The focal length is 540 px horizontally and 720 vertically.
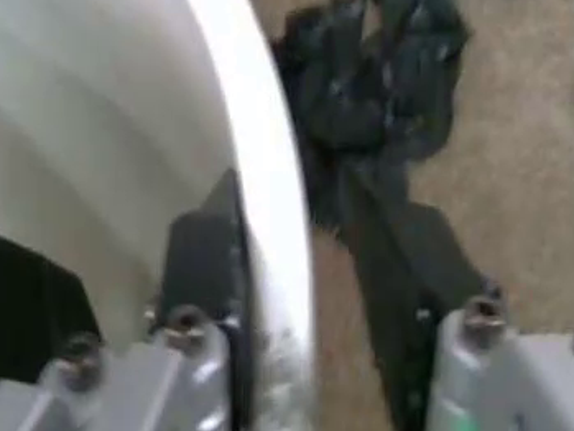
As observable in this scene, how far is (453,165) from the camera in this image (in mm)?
378

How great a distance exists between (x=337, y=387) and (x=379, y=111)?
150 mm

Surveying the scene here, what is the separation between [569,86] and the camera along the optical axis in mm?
375

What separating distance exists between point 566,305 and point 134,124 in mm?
279

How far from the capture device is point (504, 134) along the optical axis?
376mm

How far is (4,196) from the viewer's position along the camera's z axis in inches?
7.66

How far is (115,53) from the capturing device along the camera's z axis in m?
0.158

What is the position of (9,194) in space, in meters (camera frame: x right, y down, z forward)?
(-0.107, -0.006, 0.195)

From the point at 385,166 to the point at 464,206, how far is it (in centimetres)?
5.6

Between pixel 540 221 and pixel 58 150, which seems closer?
pixel 58 150

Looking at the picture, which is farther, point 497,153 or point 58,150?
point 497,153

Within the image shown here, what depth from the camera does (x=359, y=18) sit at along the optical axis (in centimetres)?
42.1

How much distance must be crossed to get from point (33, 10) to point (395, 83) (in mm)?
288

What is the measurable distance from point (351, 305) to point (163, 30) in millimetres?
255

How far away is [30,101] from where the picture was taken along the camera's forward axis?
18.1 centimetres

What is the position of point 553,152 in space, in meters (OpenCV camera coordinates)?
(0.174, -0.032, 0.365)

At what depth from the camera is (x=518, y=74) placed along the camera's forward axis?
0.386 metres

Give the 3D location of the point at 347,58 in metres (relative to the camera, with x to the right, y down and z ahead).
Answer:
(0.046, -0.091, 0.412)

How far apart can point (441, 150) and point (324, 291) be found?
11.1cm

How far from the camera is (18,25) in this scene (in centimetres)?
16.3
